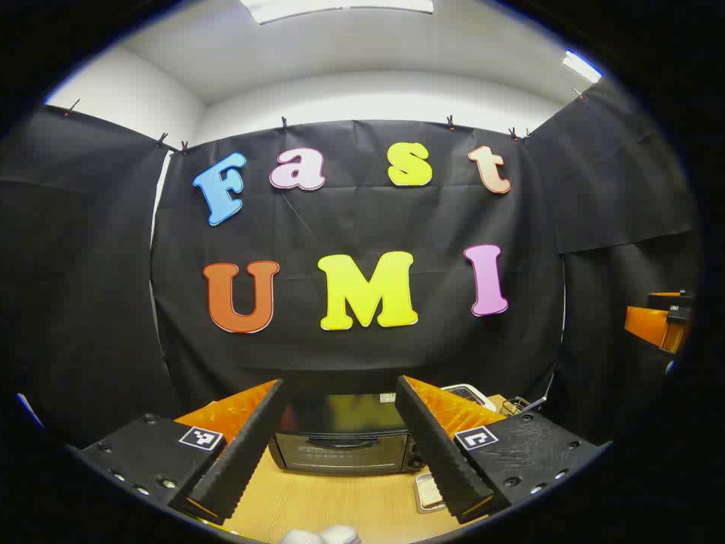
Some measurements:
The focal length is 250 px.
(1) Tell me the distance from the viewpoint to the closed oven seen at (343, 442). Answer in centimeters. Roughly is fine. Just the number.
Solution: 33
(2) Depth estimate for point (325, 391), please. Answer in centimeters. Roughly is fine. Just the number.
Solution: 73
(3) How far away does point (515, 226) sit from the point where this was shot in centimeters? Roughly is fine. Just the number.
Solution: 81
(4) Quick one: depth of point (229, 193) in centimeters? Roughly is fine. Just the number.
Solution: 80
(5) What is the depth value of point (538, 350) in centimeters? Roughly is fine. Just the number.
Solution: 74
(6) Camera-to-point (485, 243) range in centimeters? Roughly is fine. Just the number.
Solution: 82
